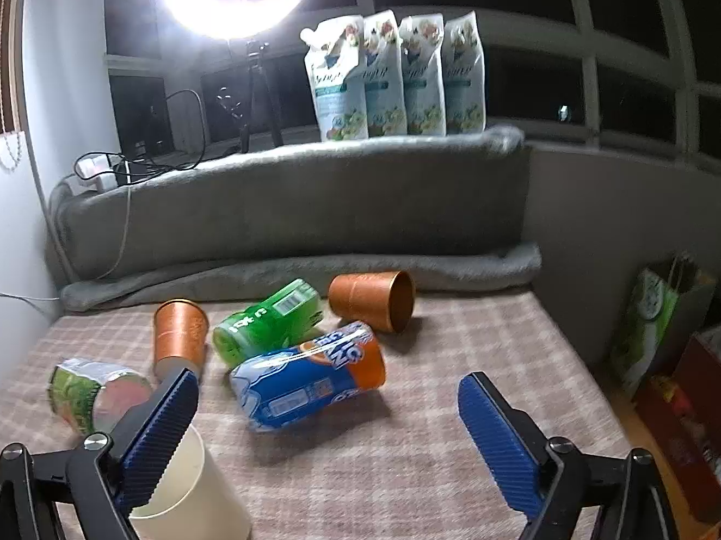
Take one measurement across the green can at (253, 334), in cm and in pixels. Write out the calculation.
Physical size ~ 12.9 cm
Edges: (218, 354), (320, 298)
Apparent size = sqrt((320 - 218)**2 + (354 - 298)**2) = 116 px
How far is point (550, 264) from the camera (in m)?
0.444
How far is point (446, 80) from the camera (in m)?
0.459
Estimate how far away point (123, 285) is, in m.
0.516
